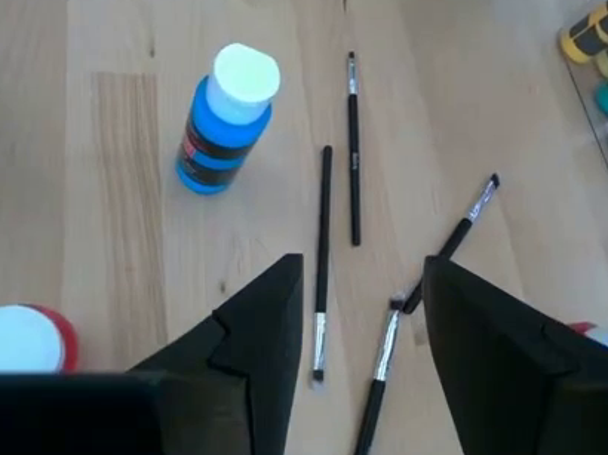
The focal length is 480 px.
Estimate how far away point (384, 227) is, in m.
0.31
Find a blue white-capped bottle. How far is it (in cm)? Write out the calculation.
Position in the image: (232, 108)
Opposite edges: (193, 104), (258, 136)
Size in the image = sqrt((258 - 193)**2 + (136 - 104)**2) = 72 px
Actual size ~ 3.0 cm
Depth = focal length * actual size / size in the image = 480 * 3.0 / 72 = 20.0 cm
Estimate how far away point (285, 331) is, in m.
0.08
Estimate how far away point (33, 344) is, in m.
0.13
